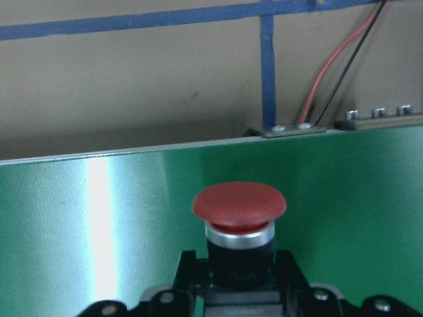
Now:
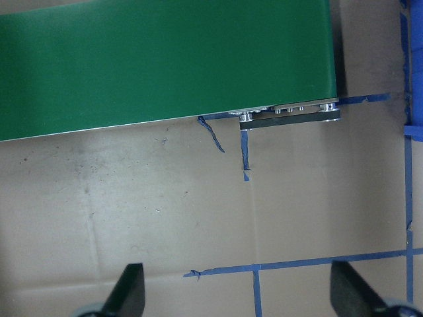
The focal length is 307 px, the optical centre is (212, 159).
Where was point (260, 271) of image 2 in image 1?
out of view
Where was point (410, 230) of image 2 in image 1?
out of view
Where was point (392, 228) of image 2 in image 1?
out of view
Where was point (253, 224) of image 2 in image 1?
out of view
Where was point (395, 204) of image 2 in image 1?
out of view
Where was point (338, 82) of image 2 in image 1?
out of view
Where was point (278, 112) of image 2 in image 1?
out of view
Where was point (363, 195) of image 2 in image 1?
out of view
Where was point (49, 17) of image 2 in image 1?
out of view
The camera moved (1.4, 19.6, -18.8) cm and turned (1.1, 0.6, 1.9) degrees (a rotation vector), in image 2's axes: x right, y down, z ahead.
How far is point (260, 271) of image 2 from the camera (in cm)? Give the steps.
Same point in image 1: out of view, so can't triangulate
Depth by eye ≈ 47.4 cm
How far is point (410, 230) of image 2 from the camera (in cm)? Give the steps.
Same point in image 1: out of view, so can't triangulate
Depth by eye ≈ 46.2 cm
